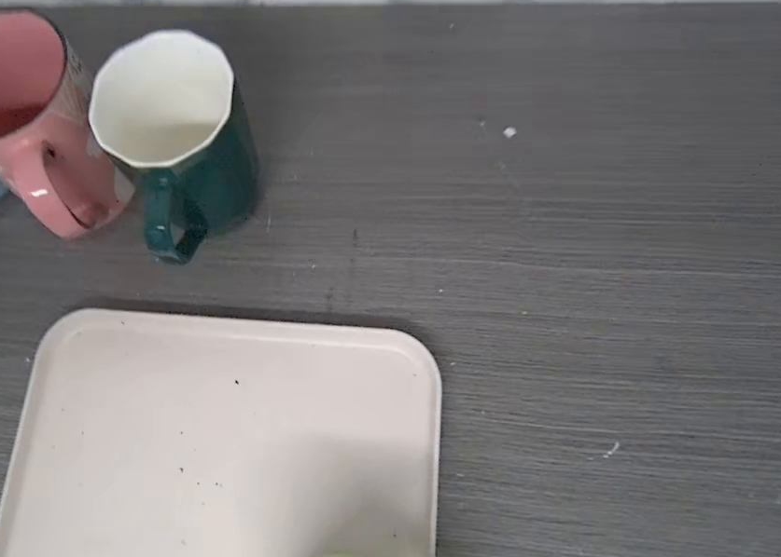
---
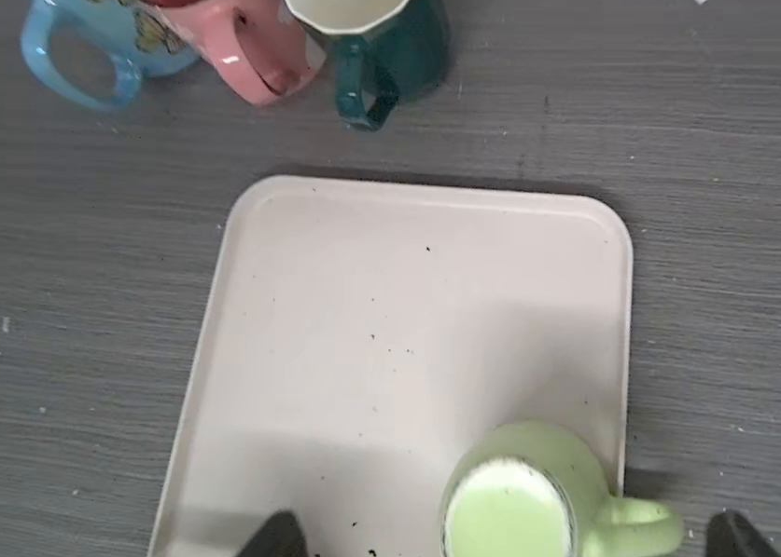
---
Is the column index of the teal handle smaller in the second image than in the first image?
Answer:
No.
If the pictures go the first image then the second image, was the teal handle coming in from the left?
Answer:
Yes.
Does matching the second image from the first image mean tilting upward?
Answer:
No.
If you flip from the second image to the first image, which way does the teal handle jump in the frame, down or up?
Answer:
Down.
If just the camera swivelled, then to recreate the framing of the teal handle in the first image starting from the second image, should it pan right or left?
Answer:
Right.
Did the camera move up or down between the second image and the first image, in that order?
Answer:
Up.
